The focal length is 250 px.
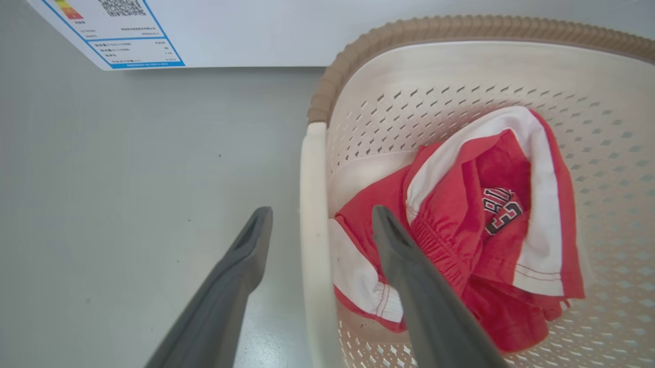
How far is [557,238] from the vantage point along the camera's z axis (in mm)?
186

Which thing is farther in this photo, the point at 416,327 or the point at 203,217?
the point at 203,217

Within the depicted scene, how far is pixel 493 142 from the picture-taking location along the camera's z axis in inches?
8.02

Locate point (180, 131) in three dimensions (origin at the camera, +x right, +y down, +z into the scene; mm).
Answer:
(-148, -65, 254)

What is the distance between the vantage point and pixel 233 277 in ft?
0.244

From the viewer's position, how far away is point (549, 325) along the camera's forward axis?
223mm

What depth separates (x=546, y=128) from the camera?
205 millimetres

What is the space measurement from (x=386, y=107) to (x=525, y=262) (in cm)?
15.8

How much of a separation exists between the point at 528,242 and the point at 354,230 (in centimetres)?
13.4

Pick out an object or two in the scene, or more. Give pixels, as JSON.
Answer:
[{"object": "label", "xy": [128, 41]}]

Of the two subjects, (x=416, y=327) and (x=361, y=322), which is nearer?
(x=416, y=327)

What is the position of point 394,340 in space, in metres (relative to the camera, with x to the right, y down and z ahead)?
(0.057, 0.122, 0.208)

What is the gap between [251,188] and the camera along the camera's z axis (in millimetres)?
253

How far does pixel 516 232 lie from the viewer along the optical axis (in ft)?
0.644

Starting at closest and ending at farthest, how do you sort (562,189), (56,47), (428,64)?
1. (428,64)
2. (562,189)
3. (56,47)

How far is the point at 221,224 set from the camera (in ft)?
0.799

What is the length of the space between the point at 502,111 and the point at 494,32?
80mm

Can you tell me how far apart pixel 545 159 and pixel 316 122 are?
204mm
